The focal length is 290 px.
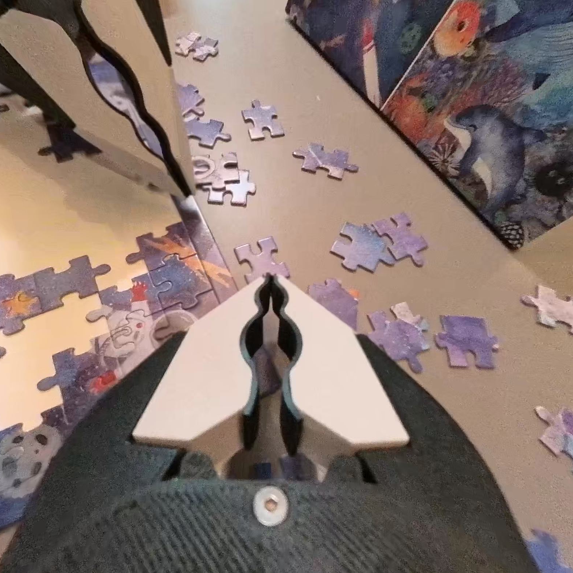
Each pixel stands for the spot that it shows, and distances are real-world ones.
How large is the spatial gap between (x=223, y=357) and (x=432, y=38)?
262 mm

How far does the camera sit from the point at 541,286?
203 millimetres

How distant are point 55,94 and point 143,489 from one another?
0.567 ft

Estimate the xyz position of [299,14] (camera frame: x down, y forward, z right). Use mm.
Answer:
(-249, 287, 11)

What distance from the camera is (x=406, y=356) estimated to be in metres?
0.175

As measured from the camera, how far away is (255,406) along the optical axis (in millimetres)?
72

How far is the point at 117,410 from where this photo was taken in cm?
6.6

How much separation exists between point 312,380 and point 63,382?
0.146m

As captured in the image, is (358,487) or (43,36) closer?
(358,487)

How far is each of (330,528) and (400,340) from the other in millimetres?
146

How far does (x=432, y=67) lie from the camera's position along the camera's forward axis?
0.730 ft

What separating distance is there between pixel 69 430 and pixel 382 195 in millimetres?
243

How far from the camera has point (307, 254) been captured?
0.197 m

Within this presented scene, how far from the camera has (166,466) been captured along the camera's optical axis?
5.6 centimetres

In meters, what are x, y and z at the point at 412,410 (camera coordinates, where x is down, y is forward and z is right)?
(0.030, 0.070, 0.030)

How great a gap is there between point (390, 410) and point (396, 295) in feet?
0.431

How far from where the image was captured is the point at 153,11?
0.146 m

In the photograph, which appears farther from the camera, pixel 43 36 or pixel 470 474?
pixel 43 36

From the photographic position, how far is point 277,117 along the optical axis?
247mm

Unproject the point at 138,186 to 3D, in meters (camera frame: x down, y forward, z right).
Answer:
(-0.068, 0.204, -0.104)
